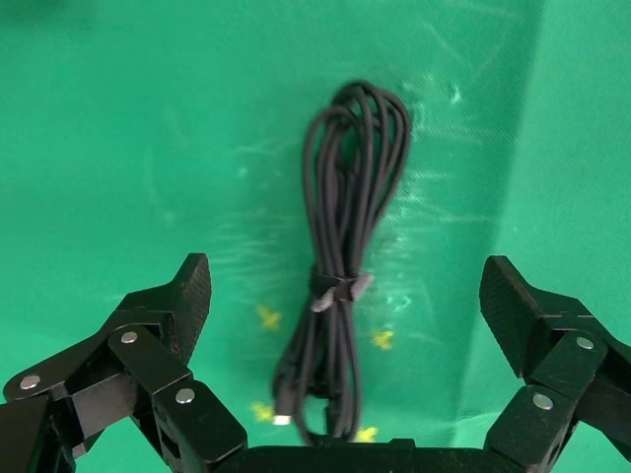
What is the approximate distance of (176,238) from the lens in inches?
9.19

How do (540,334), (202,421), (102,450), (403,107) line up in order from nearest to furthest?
(202,421)
(540,334)
(403,107)
(102,450)

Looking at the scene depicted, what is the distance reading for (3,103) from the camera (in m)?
0.228

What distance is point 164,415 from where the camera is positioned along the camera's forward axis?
0.083 metres

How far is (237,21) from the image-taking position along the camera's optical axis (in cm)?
20.4

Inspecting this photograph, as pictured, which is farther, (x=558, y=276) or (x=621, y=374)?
(x=558, y=276)

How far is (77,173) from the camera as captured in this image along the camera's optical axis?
9.14 inches

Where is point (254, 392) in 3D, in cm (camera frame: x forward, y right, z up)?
(24.9, -3.5, -9.1)

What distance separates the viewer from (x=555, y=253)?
0.209 metres

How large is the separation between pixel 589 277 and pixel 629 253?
0.021 meters

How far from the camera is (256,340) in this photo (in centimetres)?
24.1

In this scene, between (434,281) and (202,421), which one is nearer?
(202,421)

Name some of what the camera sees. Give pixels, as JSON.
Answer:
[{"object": "cable", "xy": [347, 246]}]

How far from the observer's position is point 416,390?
0.774 feet

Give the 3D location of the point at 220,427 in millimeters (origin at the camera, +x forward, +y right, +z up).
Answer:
(79, -18, -35)

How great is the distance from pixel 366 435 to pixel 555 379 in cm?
17.9

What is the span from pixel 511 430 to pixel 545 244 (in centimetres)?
15.7

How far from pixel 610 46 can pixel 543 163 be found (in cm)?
5.6
